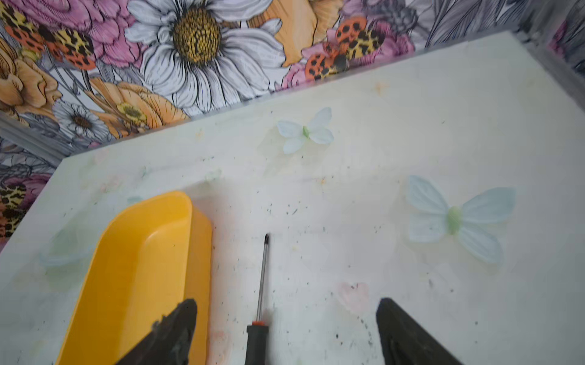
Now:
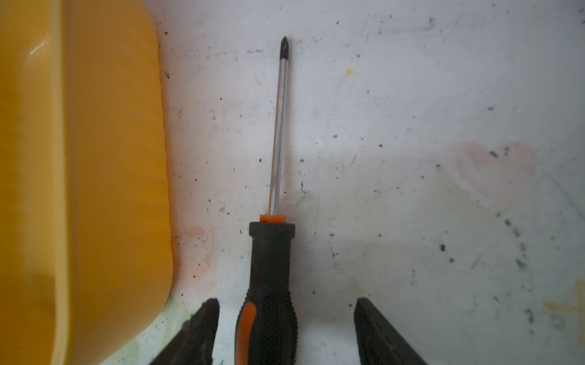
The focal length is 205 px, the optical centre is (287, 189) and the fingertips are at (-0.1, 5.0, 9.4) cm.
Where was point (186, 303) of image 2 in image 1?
out of view
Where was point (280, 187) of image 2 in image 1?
[262, 305]
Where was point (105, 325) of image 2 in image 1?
out of view
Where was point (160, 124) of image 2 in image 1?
[209, 274]
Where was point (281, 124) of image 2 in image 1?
[264, 273]
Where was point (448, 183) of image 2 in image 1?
[336, 301]
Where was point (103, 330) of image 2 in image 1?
out of view
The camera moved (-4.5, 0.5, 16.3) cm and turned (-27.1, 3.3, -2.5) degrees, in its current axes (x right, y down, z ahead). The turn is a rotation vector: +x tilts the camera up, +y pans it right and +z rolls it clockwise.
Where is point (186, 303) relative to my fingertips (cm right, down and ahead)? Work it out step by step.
In image 1: out of view, so can't triangulate
Estimated depth ≈ 13.4 cm
Right of the camera ≈ -6.6 cm
Down from the camera ≈ 7.0 cm
Offset = (right, down, depth) - fingertips = (-6.6, 7.0, 13.4) - (-0.1, 5.0, 9.4) = (-6.5, 2.0, 4.0) cm
Between the fingers? no
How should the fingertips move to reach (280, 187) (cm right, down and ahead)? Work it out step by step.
In image 1: (262, 305)
Lens distortion: small
Without the rotation = (262, 305) rotated by (27.1, -3.3, 2.5) degrees = (251, 197)
Parallax in x = 251 - 280 = -29 px
Pixels from centre = 251 - 287 = -36 px
Depth = (focal length * move right - pixels from centre * move ahead) / parallax = (205 * (-4.5) - (-36) * 16.3) / (-29) = (-922.5 - (-586.8)) / (-29) = -335.7 / (-29) = 11.6 cm
Right of the camera = (x - centre x) * depth / focal length = (280 - 287) * 11.6 / 205 = -0.4 cm
Down from the camera = (y - centre y) * depth / focal length = (187 - 189) * 11.6 / 205 = -0.1 cm
Offset = (right, down, depth) - fingertips = (-0.4, -0.1, 11.6) - (-0.1, 5.0, 9.4) = (-0.3, -5.1, 2.2) cm
Between the fingers? no
